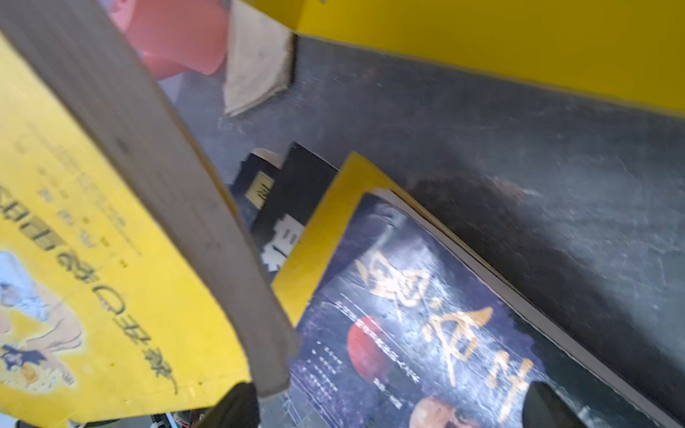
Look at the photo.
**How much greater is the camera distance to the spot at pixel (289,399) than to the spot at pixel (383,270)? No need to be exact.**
15 centimeters

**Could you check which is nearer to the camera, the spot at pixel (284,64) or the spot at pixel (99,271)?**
the spot at pixel (99,271)

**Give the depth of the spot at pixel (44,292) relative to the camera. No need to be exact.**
18 centimeters

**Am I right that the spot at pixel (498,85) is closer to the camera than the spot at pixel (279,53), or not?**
yes

